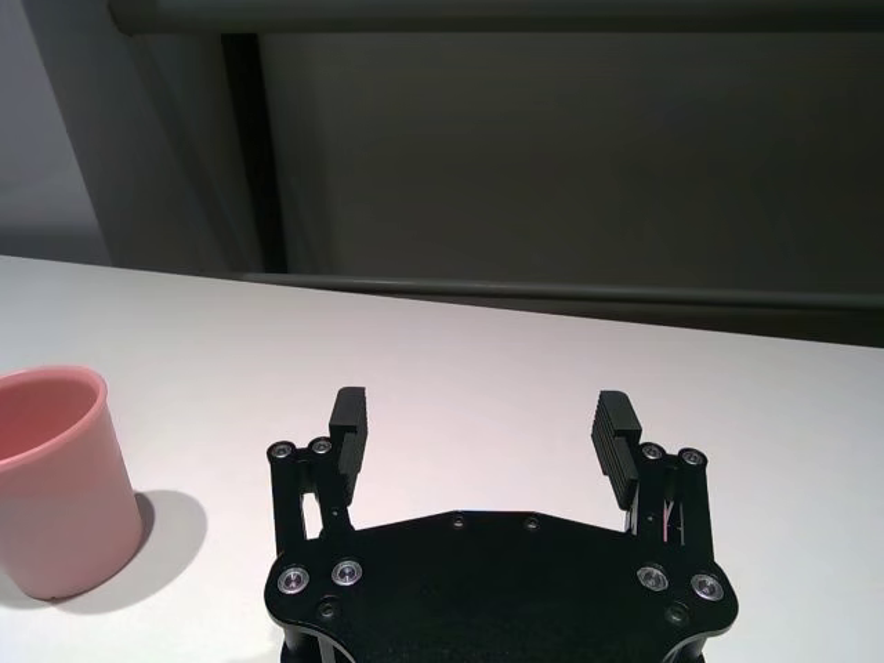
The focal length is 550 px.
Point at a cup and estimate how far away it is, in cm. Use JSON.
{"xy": [69, 510], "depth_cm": 21.7}
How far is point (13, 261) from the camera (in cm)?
55.4
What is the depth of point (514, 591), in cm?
10.3
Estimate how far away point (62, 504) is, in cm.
21.3
